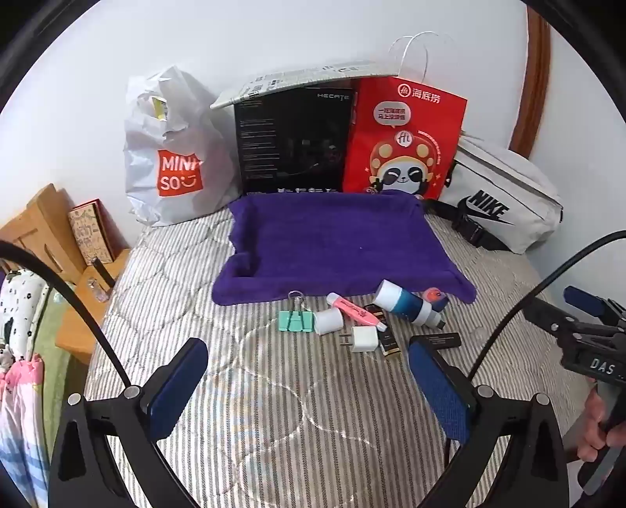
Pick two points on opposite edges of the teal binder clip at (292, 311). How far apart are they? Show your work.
Real size ≈ 3.9 cm
Edges: (279, 311), (310, 311)
Apparent size = 310 − 279 = 31 px
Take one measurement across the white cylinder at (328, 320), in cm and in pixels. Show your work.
Real size ≈ 3.5 cm
Edges: (314, 324), (342, 317)
Apparent size = √((342 − 314)² + (324 − 317)²) = 29 px
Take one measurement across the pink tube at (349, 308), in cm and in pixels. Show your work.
Real size ≈ 8.9 cm
Edges: (327, 296), (385, 330)
Apparent size = √((385 − 327)² + (330 − 296)²) = 67 px
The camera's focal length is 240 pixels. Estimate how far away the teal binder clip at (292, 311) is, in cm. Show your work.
Distance = focal length × real size ÷ apparent size = 240 × 3.9 ÷ 31 = 30.2 cm
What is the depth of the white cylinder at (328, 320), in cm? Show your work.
Distance = focal length × real size ÷ apparent size = 240 × 3.5 ÷ 29 = 29.0 cm
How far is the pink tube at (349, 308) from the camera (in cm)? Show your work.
Distance = focal length × real size ÷ apparent size = 240 × 8.9 ÷ 67 = 31.9 cm
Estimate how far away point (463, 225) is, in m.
0.430
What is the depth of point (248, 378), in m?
0.254
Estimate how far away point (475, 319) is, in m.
0.306
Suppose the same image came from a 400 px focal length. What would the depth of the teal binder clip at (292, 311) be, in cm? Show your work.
Distance = focal length × real size ÷ apparent size = 400 × 3.9 ÷ 31 = 50.3 cm
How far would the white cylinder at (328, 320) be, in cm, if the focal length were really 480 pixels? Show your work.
Distance = focal length × real size ÷ apparent size = 480 × 3.5 ÷ 29 = 57.9 cm
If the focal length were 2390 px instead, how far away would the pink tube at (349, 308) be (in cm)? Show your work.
Distance = focal length × real size ÷ apparent size = 2390 × 8.9 ÷ 67 = 317.5 cm
